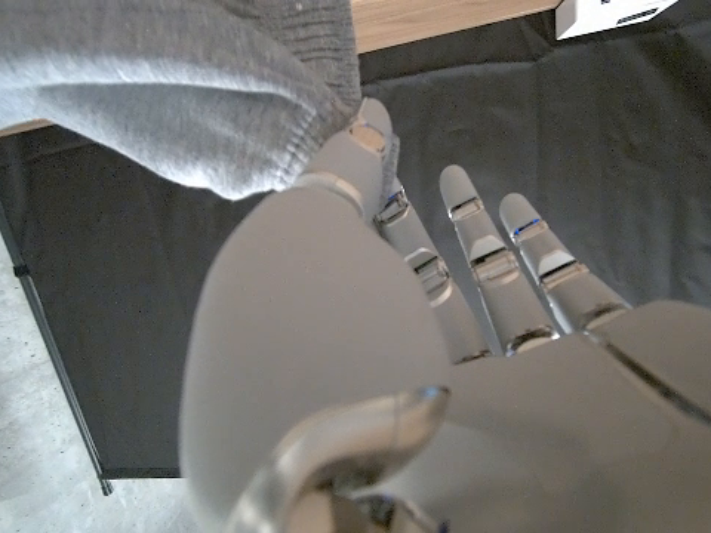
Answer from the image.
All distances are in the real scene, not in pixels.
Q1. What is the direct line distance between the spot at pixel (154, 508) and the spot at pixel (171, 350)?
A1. 79.6 cm

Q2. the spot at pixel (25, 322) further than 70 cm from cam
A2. Yes

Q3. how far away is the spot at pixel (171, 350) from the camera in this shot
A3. 79.8 cm

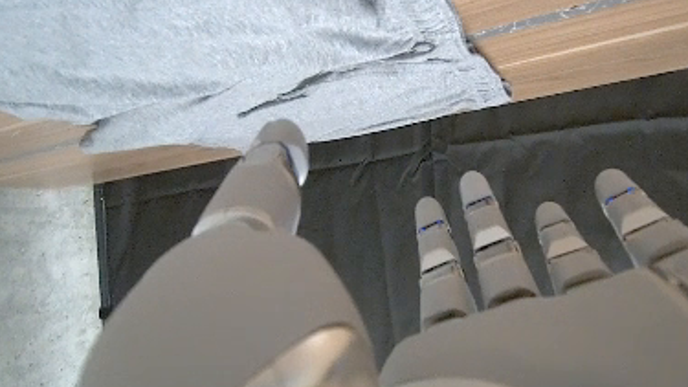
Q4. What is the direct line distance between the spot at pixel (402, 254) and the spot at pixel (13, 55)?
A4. 49.5 cm

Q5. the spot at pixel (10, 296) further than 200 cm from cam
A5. No

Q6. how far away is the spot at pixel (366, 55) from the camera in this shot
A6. 33.0 cm

